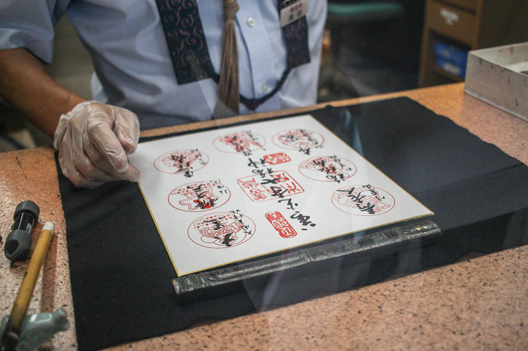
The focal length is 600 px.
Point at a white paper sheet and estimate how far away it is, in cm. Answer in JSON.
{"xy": [261, 191], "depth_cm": 59.7}
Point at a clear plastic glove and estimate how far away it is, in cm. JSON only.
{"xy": [96, 144], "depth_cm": 61.9}
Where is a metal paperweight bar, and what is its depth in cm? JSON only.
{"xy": [301, 261], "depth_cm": 50.2}
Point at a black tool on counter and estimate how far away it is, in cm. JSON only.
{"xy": [21, 231], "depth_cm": 52.2}
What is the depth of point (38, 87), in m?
0.722
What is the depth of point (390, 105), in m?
0.798
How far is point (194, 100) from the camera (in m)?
0.841
